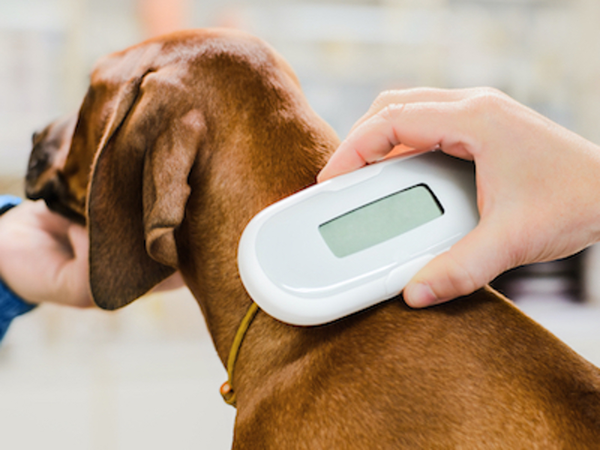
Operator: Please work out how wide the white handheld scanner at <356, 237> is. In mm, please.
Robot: About 69 mm.
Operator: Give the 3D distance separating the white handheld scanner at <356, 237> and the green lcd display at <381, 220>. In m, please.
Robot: About 0.016 m.
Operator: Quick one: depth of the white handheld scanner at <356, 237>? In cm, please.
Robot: About 46.0 cm.
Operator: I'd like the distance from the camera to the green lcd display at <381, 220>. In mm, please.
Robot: About 463 mm.
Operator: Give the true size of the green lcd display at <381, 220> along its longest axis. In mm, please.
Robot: About 63 mm.
